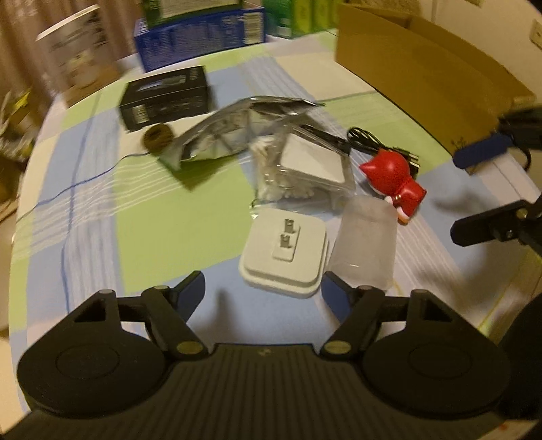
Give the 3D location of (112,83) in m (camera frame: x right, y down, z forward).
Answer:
(-0.322, -0.277, 0.410)

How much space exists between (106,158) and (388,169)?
0.34 m

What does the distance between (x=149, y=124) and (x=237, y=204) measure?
0.628ft

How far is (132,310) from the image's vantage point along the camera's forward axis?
0.277 ft

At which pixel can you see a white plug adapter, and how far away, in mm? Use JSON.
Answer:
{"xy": [285, 254], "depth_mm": 179}

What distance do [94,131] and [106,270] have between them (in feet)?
0.82

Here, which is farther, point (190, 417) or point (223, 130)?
point (223, 130)

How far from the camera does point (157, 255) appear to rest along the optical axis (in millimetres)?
213

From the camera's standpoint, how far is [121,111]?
0.921ft

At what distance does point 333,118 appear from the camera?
317 mm

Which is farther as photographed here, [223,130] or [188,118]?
[188,118]

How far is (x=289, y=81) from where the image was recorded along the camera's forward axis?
371 mm

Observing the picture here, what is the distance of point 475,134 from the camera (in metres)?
0.22

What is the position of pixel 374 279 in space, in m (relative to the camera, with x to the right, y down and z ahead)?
(0.082, 0.048, 0.175)

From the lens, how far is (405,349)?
0.05m

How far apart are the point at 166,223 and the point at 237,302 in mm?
104

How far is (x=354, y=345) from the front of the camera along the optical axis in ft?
0.20

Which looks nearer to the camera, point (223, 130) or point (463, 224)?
point (463, 224)
